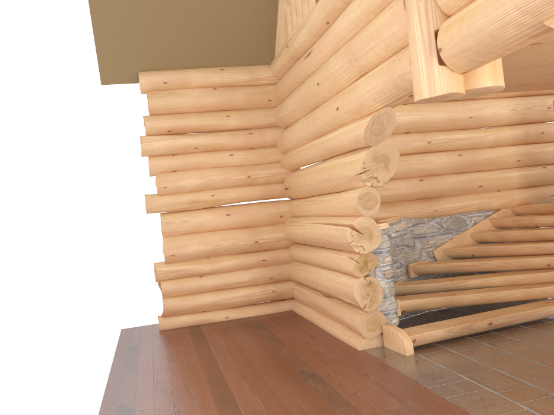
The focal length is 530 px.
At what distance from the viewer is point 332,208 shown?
7198 mm

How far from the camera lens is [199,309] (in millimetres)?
9018

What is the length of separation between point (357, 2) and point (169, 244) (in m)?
5.08

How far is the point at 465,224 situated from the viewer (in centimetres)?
824

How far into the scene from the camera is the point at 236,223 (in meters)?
9.23

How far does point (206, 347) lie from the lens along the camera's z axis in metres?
7.39

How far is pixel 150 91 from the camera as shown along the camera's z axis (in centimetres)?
891

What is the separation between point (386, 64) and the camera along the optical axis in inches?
199

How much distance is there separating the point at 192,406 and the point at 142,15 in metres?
6.06

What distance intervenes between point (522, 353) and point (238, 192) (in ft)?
17.1

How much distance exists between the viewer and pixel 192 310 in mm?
8987

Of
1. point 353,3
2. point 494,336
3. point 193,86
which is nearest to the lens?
point 353,3

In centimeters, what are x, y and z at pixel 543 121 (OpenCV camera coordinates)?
(433, -141, 855)

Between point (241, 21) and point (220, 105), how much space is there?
144cm

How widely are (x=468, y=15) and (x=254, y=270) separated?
634 centimetres

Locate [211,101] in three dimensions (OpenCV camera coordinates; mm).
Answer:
(-1121, -1829, 9038)

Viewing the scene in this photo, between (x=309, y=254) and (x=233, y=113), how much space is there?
2.86m

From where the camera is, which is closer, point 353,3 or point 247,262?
point 353,3

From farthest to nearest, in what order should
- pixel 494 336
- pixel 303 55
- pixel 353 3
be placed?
pixel 303 55 > pixel 494 336 > pixel 353 3

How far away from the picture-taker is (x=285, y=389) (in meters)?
5.33

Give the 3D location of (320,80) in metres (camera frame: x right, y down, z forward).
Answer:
(0.56, -1.65, 6.82)

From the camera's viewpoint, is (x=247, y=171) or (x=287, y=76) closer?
(x=287, y=76)

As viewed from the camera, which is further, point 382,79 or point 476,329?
point 476,329
